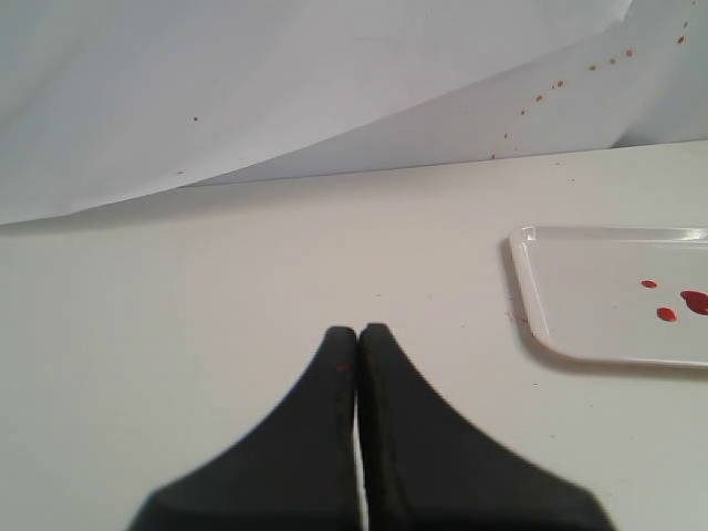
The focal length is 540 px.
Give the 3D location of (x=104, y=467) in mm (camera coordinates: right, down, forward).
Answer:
(-150, 137, 333)

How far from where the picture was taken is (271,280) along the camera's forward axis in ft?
1.62

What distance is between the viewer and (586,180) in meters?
0.64

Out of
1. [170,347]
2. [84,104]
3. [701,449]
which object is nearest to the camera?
[701,449]

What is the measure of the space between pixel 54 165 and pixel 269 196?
226mm

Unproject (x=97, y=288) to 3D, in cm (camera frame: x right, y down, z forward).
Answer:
(-23.1, 4.3, 49.9)

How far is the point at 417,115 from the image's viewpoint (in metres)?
0.64

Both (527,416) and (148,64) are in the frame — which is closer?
(527,416)

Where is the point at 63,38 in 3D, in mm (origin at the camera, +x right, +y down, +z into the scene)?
(-266, -187, 508)

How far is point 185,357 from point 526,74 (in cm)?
48.1

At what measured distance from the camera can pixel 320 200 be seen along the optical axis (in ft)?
2.06

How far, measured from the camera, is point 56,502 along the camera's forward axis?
1.029 feet

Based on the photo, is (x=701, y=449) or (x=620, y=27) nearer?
(x=701, y=449)

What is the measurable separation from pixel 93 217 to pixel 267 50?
0.902 feet

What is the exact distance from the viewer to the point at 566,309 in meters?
0.44

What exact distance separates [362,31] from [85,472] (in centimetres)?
44.8

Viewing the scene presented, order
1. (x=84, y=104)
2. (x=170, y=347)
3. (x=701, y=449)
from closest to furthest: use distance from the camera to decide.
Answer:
(x=701, y=449) < (x=170, y=347) < (x=84, y=104)

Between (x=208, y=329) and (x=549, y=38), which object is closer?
(x=208, y=329)

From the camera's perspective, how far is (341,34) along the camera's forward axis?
1.803ft

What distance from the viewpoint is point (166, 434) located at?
352 mm

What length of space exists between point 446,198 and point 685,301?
255 mm

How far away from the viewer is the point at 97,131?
563 mm

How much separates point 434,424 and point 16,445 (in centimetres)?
37.0
